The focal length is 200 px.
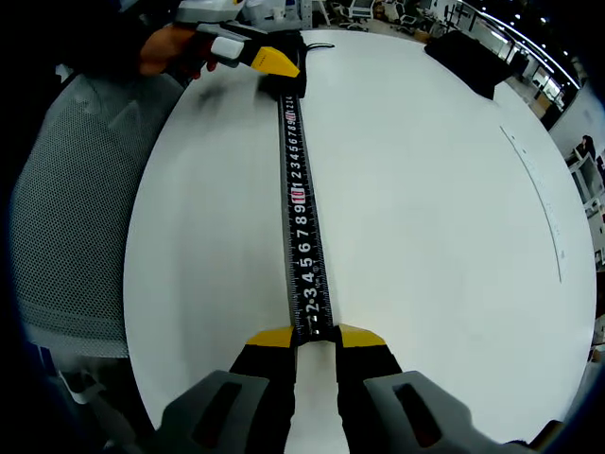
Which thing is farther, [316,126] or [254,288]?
[316,126]

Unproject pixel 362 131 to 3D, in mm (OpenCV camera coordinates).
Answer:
(54, -102, 183)

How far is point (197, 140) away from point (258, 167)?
3.97 inches

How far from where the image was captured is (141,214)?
16.1cm

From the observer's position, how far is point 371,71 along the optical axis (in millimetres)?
236

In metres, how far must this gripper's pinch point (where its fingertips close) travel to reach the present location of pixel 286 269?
0.043

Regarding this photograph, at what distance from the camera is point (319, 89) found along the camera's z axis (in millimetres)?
213

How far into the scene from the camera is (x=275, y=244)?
14.6 cm

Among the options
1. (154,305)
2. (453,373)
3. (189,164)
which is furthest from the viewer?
(189,164)

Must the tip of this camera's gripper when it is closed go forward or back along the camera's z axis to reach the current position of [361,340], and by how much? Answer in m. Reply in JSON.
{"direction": "back", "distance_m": 0.042}

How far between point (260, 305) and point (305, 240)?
2.19 inches

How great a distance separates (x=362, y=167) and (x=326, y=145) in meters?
0.041

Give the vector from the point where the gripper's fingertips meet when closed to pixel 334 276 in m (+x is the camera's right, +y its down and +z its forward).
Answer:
(0.013, -0.030, 0.012)

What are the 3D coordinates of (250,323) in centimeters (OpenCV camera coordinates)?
(-4.2, 6.5, 12.7)

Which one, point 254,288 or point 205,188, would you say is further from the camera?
point 205,188

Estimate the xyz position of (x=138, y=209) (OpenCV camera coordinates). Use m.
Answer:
(-0.193, -0.025, 0.163)

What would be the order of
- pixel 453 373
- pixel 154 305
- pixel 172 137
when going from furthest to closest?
1. pixel 172 137
2. pixel 154 305
3. pixel 453 373

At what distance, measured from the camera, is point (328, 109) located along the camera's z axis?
196 millimetres

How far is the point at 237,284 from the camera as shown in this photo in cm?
13.7

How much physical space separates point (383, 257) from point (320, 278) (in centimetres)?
5.1

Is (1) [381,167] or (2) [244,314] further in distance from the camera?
(1) [381,167]

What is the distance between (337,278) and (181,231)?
138 millimetres

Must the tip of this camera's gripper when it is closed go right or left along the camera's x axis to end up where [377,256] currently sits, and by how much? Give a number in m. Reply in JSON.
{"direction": "right", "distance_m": 0.046}

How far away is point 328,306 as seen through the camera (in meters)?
0.117

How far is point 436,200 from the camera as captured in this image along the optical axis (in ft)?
0.509

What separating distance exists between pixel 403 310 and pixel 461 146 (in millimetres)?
211

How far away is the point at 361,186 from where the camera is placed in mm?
160
